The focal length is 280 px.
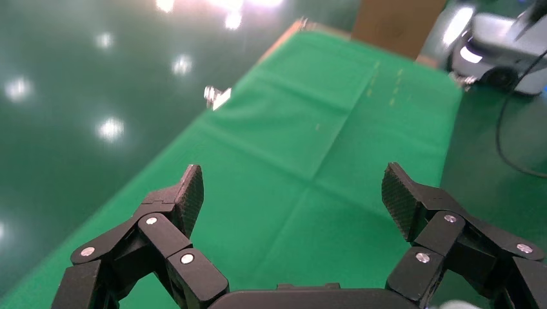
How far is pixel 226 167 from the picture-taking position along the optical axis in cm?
62.0

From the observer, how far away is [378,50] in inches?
38.83

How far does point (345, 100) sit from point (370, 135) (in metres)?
0.136

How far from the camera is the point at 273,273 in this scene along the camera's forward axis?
0.503 m

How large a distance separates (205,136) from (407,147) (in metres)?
0.513

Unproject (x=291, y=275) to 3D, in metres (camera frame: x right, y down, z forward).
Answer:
(0.031, 0.213, 0.507)

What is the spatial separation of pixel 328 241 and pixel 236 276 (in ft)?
0.617

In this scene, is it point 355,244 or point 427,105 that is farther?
point 427,105

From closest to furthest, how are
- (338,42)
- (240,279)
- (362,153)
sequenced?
(240,279) < (362,153) < (338,42)

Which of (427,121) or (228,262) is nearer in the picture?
(228,262)

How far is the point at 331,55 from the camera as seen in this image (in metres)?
0.929

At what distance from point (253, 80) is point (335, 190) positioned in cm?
39.6

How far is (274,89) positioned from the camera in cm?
79.1

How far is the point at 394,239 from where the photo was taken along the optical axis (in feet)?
1.867

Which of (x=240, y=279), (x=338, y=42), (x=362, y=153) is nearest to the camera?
(x=240, y=279)

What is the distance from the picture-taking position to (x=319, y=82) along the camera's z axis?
2.755 ft

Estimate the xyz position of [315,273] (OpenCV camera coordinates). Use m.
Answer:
(0.076, 0.213, 0.513)

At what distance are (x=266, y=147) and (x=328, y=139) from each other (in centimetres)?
16.3

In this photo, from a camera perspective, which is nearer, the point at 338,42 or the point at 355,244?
the point at 355,244

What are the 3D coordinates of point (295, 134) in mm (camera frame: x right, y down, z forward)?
(54, -58, 703)

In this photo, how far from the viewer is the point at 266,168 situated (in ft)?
2.072

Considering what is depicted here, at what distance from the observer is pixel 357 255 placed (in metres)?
0.543

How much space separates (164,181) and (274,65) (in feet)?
1.593
